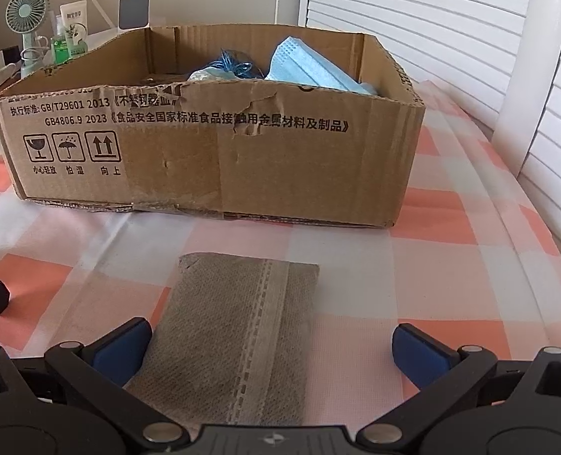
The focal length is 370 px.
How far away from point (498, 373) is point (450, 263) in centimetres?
12.4

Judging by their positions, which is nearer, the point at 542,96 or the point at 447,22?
the point at 542,96

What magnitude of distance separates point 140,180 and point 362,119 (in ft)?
0.406

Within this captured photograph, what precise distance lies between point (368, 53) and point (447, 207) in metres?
0.198

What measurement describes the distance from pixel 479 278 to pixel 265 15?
0.969 m

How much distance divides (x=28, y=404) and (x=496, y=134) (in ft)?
1.389

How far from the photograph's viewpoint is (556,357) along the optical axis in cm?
7.2

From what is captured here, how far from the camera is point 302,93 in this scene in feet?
0.527

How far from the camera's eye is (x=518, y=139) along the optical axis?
31.5cm

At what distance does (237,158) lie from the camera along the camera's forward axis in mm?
185

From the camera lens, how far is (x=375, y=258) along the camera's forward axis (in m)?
0.193

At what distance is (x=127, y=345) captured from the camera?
11.4 centimetres

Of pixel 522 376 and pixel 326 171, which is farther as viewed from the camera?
pixel 326 171

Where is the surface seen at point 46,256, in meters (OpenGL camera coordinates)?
(-0.134, -0.016, -0.183)

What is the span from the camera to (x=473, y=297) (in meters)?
0.172

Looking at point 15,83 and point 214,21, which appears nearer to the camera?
point 15,83

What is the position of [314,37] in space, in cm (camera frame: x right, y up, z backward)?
(3.7, 20.4, -36.2)

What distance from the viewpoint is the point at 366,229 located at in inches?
8.30

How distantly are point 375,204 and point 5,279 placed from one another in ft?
0.692

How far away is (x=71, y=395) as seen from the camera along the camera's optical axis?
2.54 inches

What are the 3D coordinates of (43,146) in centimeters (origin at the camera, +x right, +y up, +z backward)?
(-14.1, 5.0, -18.7)

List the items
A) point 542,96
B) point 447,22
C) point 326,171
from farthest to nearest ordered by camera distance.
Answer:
point 447,22
point 542,96
point 326,171

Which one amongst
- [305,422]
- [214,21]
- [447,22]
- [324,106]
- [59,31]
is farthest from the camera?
[214,21]
